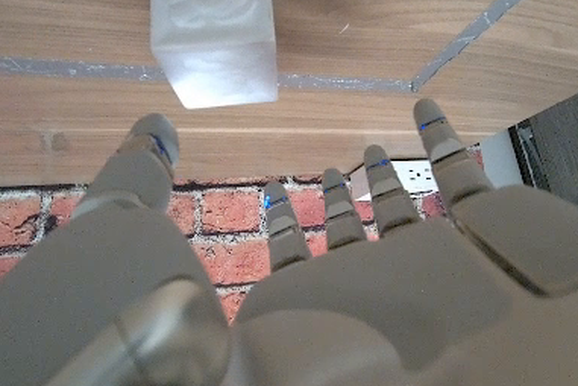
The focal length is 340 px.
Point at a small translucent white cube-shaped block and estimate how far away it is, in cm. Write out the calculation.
Position in the image: (213, 28)
Edge pixels: (151, 26), (272, 17)
Size in pixels = sqrt((272 - 151)^2 + (26 - 17)^2) = 121 px
True size: about 5.0 cm
Depth = focal length * true size / size in pixels = 340 * 5.0 / 121 = 14.0 cm
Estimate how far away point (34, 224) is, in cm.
42.0
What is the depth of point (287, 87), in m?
0.287
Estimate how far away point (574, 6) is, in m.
0.236
